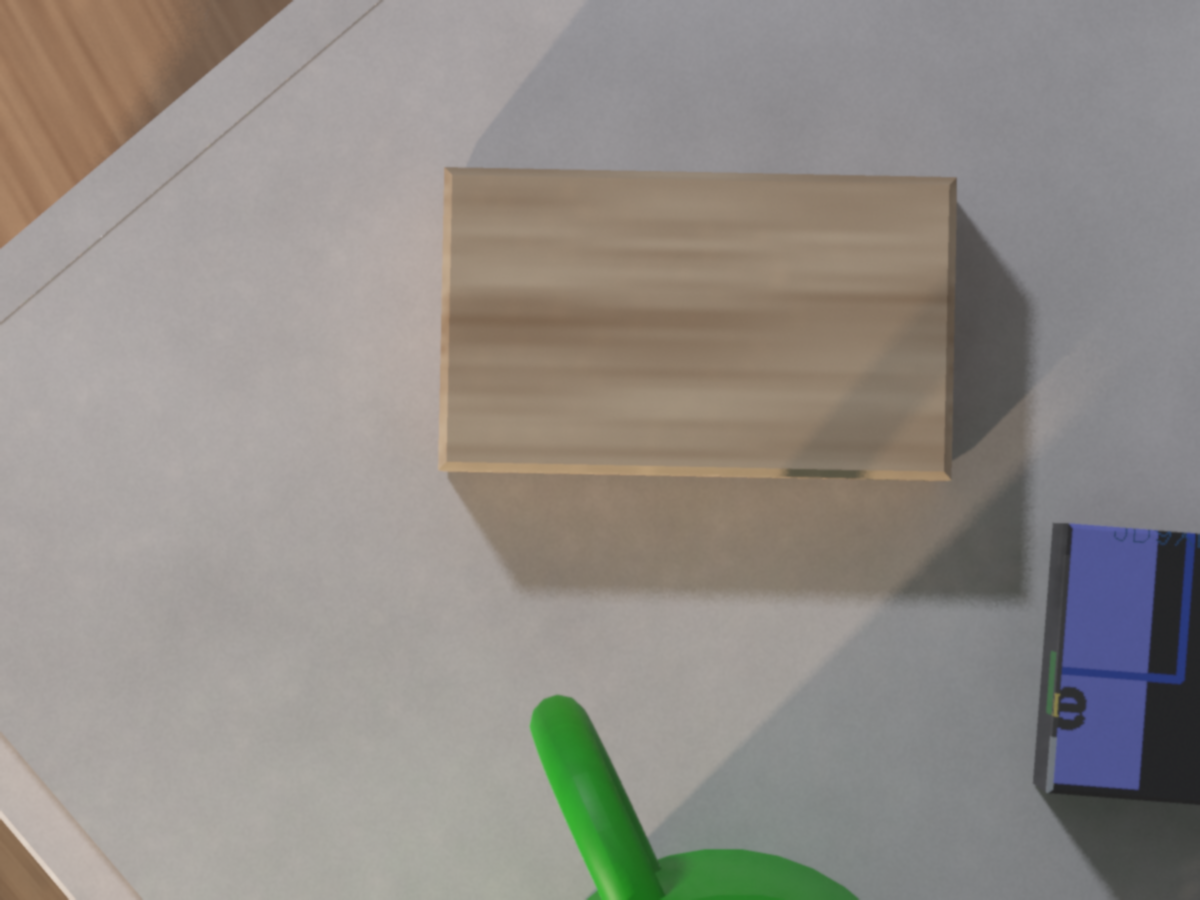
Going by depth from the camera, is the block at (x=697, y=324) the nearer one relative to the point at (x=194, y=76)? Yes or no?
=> Yes.
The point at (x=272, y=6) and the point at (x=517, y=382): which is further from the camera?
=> The point at (x=272, y=6).
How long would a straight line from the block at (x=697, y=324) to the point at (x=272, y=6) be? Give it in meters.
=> 0.506 metres.
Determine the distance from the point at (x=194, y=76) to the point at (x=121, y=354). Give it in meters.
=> 0.463 metres.
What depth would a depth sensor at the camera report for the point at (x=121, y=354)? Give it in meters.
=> 0.911 metres.
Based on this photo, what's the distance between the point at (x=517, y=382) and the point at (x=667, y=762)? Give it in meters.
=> 0.079 metres.
